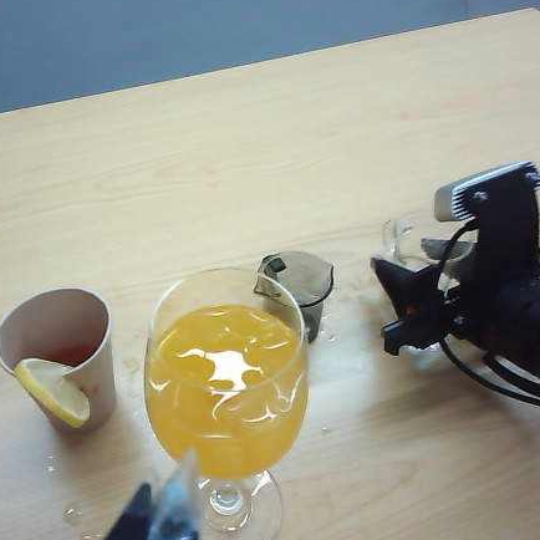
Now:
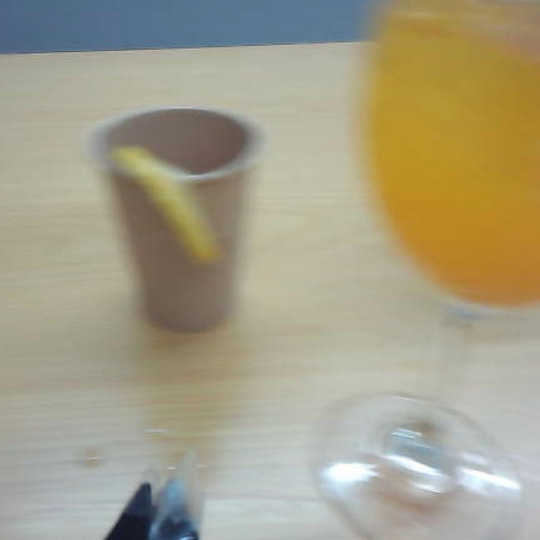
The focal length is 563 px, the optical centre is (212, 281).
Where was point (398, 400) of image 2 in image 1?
hidden
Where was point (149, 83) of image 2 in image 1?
[16, 164]
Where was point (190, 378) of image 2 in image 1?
[89, 472]
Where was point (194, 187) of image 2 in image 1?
[64, 379]
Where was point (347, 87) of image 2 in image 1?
[185, 144]
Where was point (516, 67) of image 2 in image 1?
[182, 435]
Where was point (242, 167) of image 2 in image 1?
[93, 354]
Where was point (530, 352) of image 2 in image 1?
hidden
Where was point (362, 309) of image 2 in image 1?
hidden
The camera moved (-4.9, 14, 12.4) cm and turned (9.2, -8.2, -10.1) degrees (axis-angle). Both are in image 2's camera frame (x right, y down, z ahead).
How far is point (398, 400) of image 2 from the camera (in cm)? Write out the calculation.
In image 1: hidden, so can't triangulate
Depth ~ 25.3 cm
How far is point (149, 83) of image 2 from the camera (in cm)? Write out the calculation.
In image 1: (16, 164)
Lens distortion: small
Without the rotation = (16, 164) rotated by (-9.2, 8.2, 10.1) degrees = (120, 235)
Disparity in y = 235 - 83 = 152 px
Pixels from centre = 235 - 281 = -46 px
Depth = (focal length * move down - pixels from centre * move ahead) / disparity = (563 * 14 - (-46) * 12.4) / 152 = (7882 - (-570.4)) / 152 = 8452.4 / 152 = 55.6 cm
